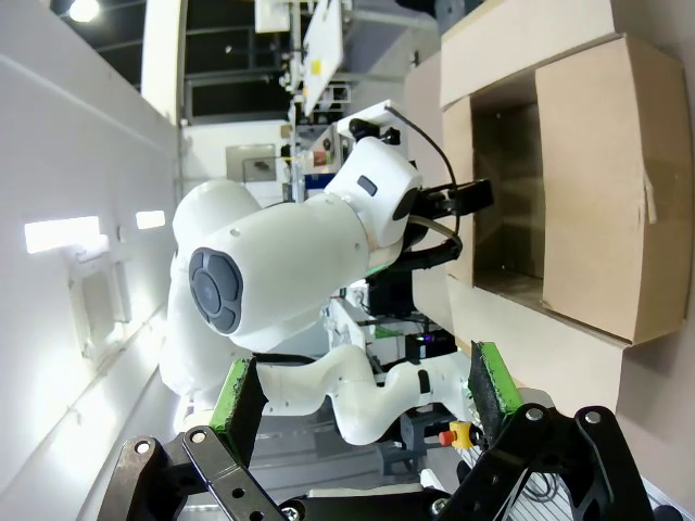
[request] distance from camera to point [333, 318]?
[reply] Roughly 2.683 meters.
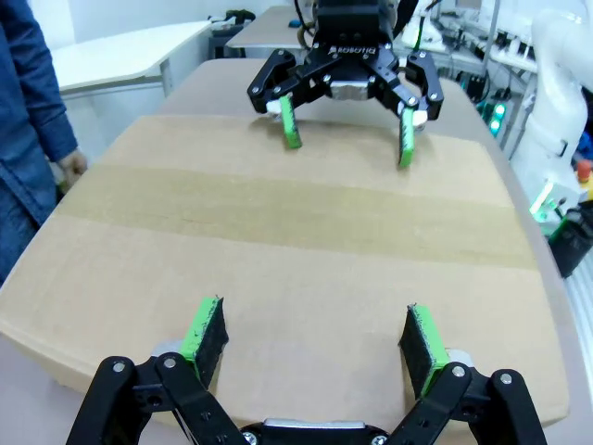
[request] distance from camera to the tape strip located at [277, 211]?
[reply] Roughly 0.204 meters.
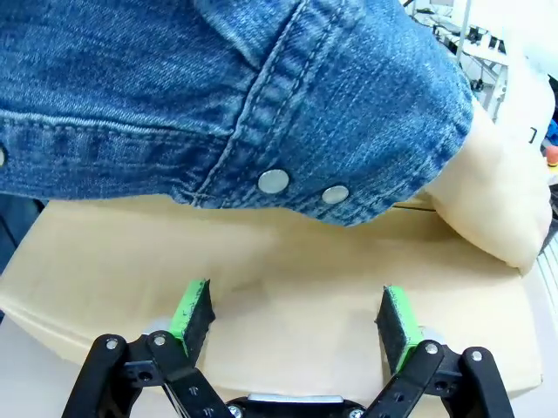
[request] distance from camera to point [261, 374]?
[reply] Roughly 0.124 meters.
